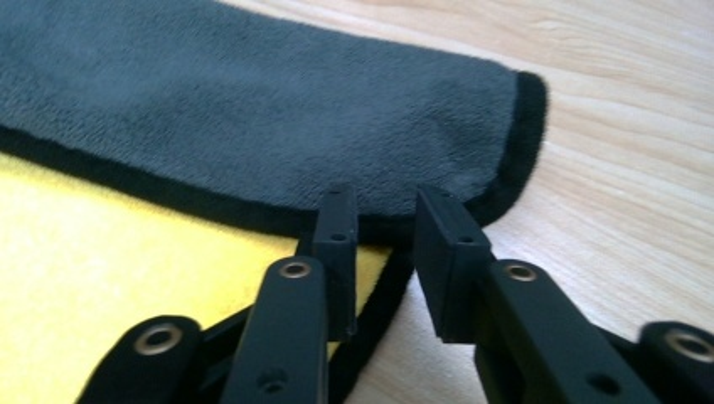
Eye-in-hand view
what depth is the cloth at column 255, row 110 at
A. 9.8 inches
B. 5.0 inches
-> B
How far away does point column 303, row 54 sit from the point where this was shot?
A. 2.7 inches
B. 8.5 inches
C. 5.8 inches
D. 4.0 inches
-> C
Range to point column 445, row 103?
A. 4.7 inches
B. 2.2 inches
-> A
